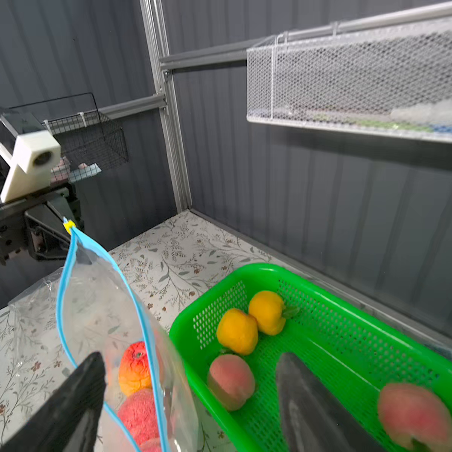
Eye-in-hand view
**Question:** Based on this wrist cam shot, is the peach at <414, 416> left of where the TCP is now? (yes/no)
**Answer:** no

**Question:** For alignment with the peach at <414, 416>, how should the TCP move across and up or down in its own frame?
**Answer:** 26.6 cm right, then 24.6 cm down

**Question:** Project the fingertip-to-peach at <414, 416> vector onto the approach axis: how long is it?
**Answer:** approx. 11.6 cm

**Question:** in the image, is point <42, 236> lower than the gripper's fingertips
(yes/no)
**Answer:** no

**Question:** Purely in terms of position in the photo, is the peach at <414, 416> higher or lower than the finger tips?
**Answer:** lower

